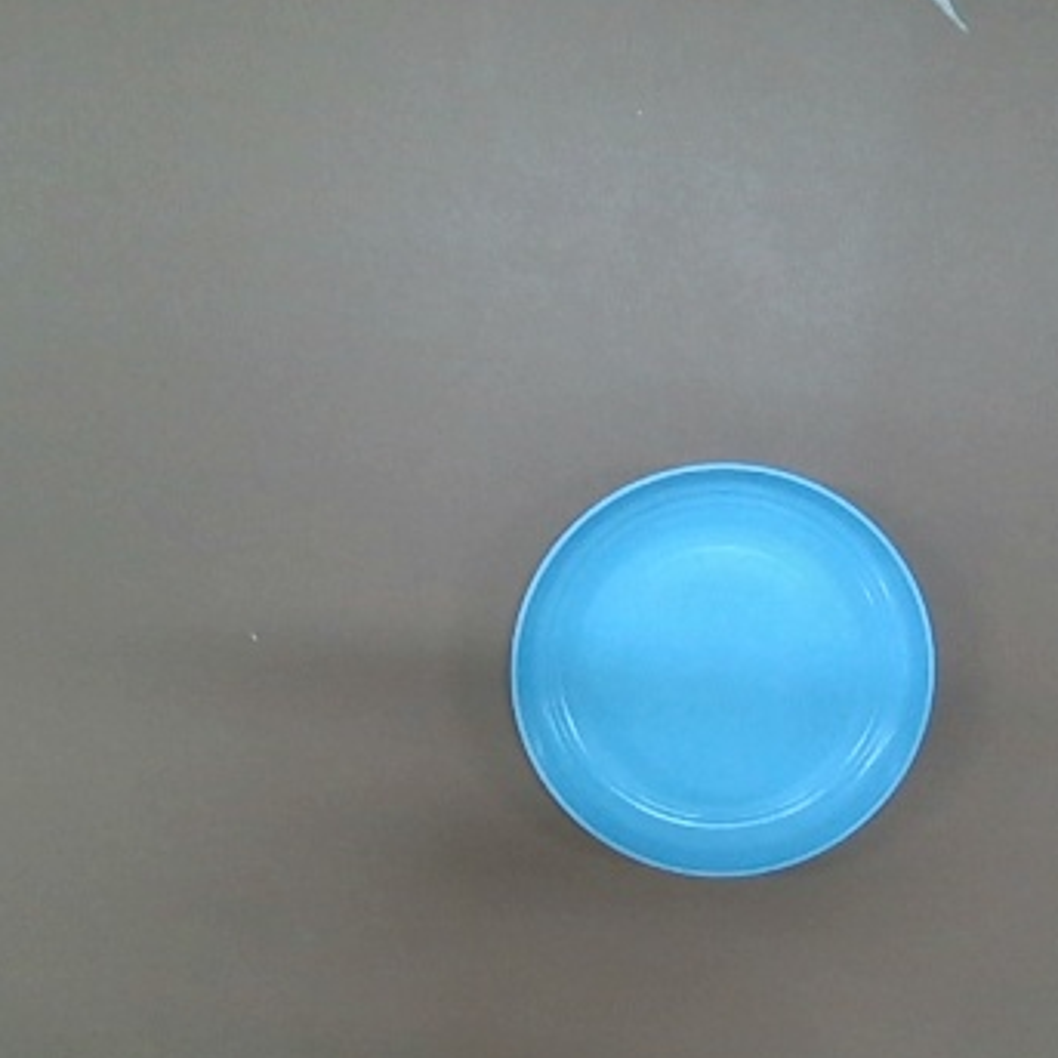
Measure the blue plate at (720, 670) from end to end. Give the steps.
Actual span ≈ 19.8 cm
Endpoints: (510, 670), (936, 670)
Span in pixels = 936 - 510 = 426 px
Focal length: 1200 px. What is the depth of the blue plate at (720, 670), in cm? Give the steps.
Distance = focal length * actual span / span in pixels = 1200 * 19.8 / 426 = 55.8 cm
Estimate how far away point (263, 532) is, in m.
0.566
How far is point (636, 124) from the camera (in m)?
0.531
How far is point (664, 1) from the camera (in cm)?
52.1
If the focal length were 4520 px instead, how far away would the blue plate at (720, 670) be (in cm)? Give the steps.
Distance = focal length * actual span / span in pixels = 4520 * 19.8 / 426 = 210.1 cm
